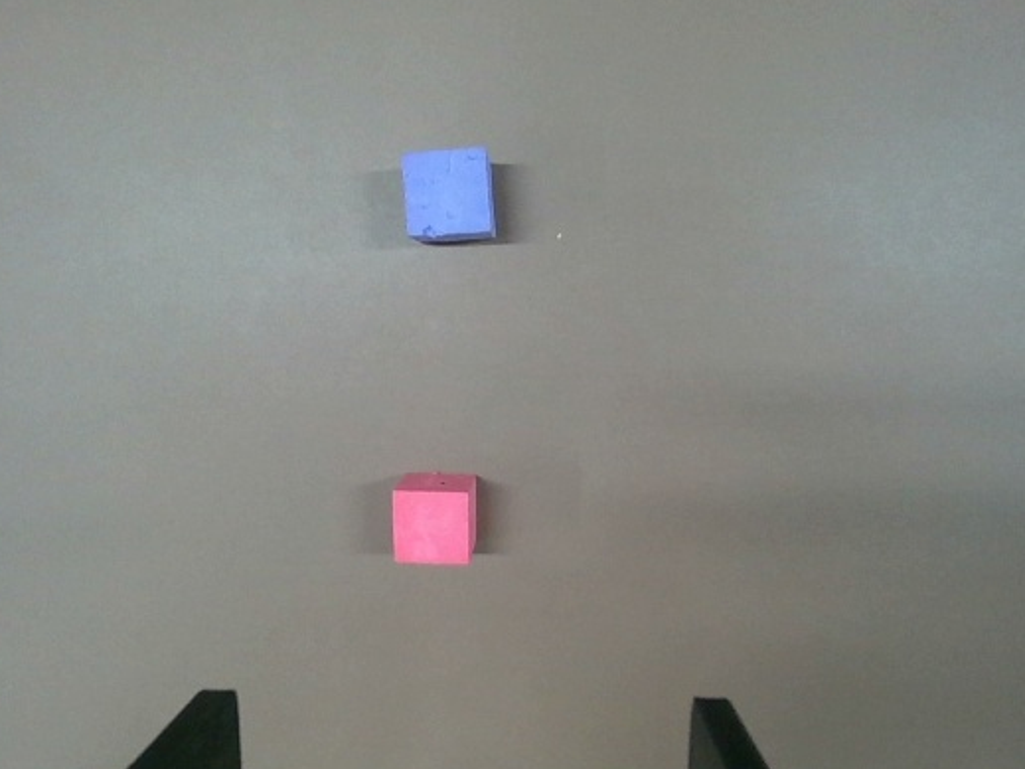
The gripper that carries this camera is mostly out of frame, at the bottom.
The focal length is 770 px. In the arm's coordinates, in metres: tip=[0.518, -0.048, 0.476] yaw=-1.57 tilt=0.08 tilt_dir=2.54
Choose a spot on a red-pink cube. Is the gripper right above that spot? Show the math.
Red-pink cube: pixel (435, 503)
Going straight down, the gripper lands at: (526, 439)
Gap right in the picture ≈ -0.069 m
Gap up in the picture ≈ -0.041 m
Picture right, in the arm's axes = (cos(yaw), sin(yaw)) = (cos(-1.57), sin(-1.57)) = (0.001, -1.000)
Picture up, in the arm's axes = (-sin(yaw), cos(yaw)) = (1.000, 0.001)
Move = gap right × picture right + gap up × picture up = -0.069 × (0.001, -1.000) + (-0.041) × (1.000, 0.001) = (-0.041, 0.069) m
Goal = tip + move = (0.518, -0.048) + (-0.041, 0.069) = (0.477, 0.021) m
Length of the move = √((-0.041)² + 0.069²) = 0.080 m
Lined up (within 0.02 m)? 0.080 ≥ 0.02, so no
